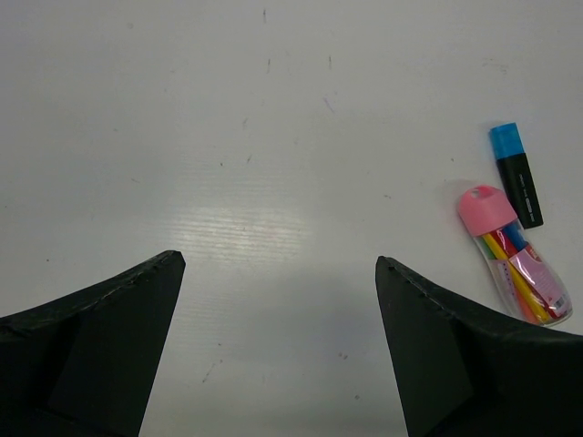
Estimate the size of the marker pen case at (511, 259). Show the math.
Real size ≈ 13.2 cm
Endpoints: (468, 191), (552, 323)
Size in pixels = √((552 - 468)² + (323 - 191)²) = 156 px
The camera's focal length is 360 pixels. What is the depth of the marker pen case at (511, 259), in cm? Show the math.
Distance from the camera = focal length × real size / size in pixels = 360 × 13.2 / 156 = 30.5 cm
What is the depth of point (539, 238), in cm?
35.2
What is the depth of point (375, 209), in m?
0.354
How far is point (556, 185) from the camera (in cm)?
35.8
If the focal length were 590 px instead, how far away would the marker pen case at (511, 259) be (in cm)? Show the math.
Distance from the camera = focal length × real size / size in pixels = 590 × 13.2 / 156 = 49.9 cm
